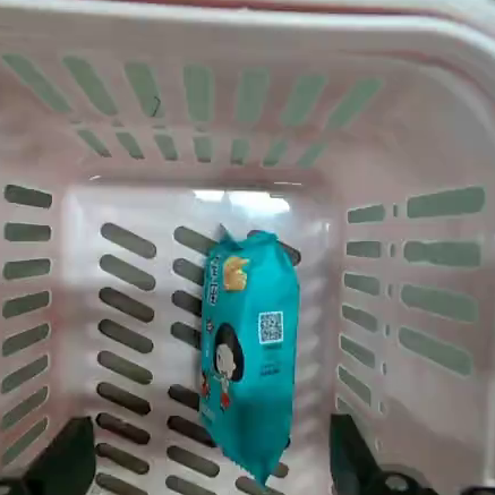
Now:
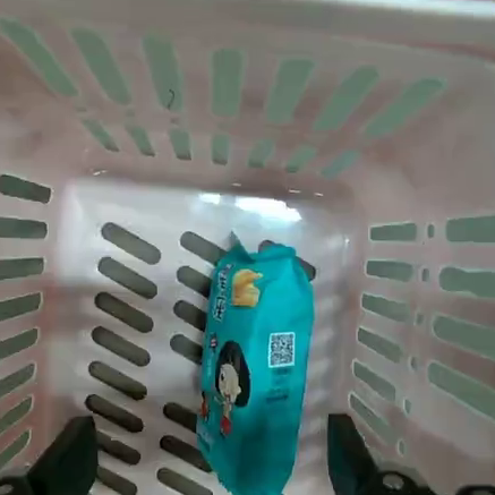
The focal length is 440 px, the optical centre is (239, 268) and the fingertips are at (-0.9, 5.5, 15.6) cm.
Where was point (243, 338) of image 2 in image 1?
[235, 320]
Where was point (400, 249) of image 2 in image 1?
[372, 229]
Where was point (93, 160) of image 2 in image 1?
[89, 166]
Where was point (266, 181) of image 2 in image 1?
[248, 175]
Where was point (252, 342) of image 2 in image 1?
[243, 322]
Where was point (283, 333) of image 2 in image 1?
[271, 312]
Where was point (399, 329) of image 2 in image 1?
[374, 301]
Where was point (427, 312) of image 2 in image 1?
[396, 283]
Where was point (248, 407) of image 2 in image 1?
[243, 381]
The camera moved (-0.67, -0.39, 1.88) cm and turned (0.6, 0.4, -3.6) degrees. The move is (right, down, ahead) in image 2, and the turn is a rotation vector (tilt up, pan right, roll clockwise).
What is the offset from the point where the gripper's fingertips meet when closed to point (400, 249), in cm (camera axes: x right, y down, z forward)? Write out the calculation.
Match in image 1: (372, 229)
Lens distortion: small
With the camera's turn undone = (372, 229) rotated by (-0.6, -0.4, 3.6) degrees = (371, 242)
Shift in x = 371 - 400 = -29 px
Pixels from centre = 371 - 239 = 132 px
Depth = (focal length · move right - pixels from centre · move ahead) / shift = (440 · (-0.67) - 132 · 1.88) / (-29) = (-294.8 - 248.16) / (-29) = -542.96 / (-29) = 18.7 cm
Right of the camera = (x - centre x) · depth / focal length = (400 - 239) · 18.7 / 440 = 6.8 cm
Down from the camera = (y - centre y) · depth / focal length = (249 - 268) · 18.7 / 440 = -0.8 cm
From the fingertips = (right, down, depth) - fingertips = (6.8, -0.8, 18.7) - (-0.9, 5.5, 15.6) = (7.7, -6.3, 3.1) cm
Between the fingers? no
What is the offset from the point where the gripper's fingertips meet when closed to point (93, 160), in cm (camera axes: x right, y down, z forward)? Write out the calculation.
Match in image 1: (89, 166)
Lens distortion: small
With the camera's turn undone = (89, 166) rotated by (-0.6, -0.4, 3.6) degrees = (93, 161)
Shift in y = 161 - 160 = 1 px, too small to triangulate
Depth ≈ 21.2 cm
Right of the camera = (x - centre x) · depth / focal length = (93 - 239) · 21.2 / 440 = -7.0 cm
Down from the camera = (y - centre y) · depth / focal length = (160 - 268) · 21.2 / 440 = -5.2 cm
From the fingertips = (right, down, depth) - fingertips = (-7.0, -5.2, 21.2) - (-0.9, 5.5, 15.6) = (-6.1, -10.7, 5.6) cm
Between the fingers? no
